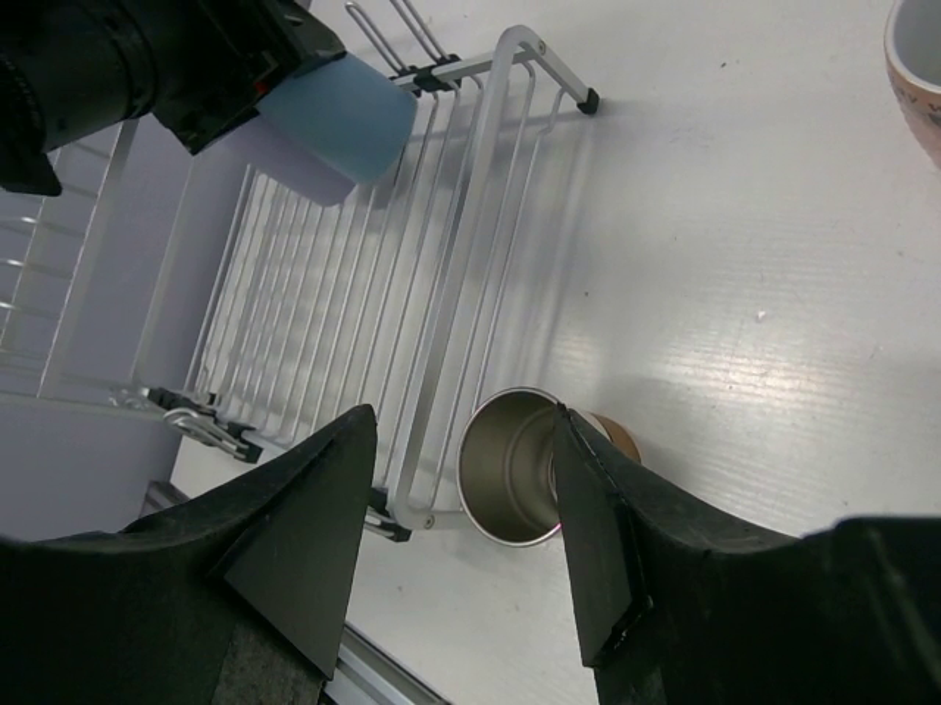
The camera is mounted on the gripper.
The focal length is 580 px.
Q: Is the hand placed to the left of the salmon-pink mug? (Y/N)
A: Y
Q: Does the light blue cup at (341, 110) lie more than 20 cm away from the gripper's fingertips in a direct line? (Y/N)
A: Y
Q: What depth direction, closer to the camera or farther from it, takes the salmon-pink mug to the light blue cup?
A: farther
